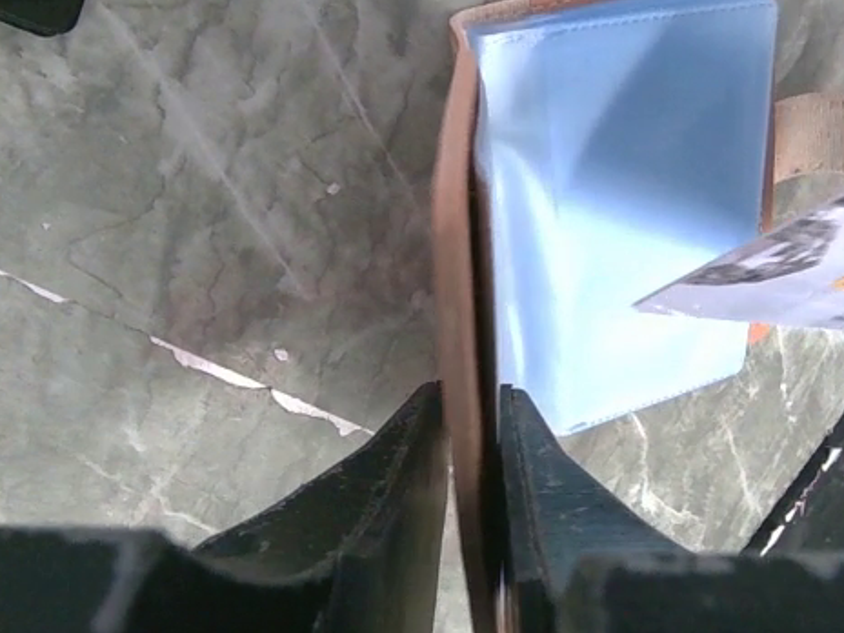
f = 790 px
**Question:** Tell me how far into the scene the blue pocket at <622, 122> sits, measured from the camera. Use a full sentence.
**Answer:** In camera coordinates, the blue pocket at <622, 122> has a depth of 0.159 m.

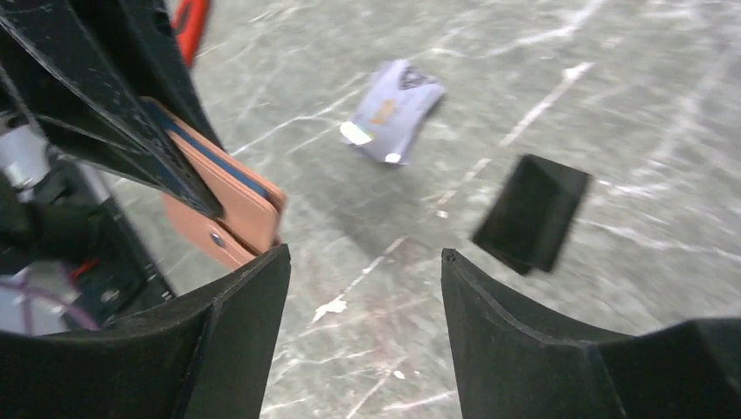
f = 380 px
**Question:** Tell me how far into the scene the tan-brown leather card holder at <238, 236> sits, measured from the camera. Use a full sentence.
**Answer:** In camera coordinates, the tan-brown leather card holder at <238, 236> has a depth of 0.189 m.

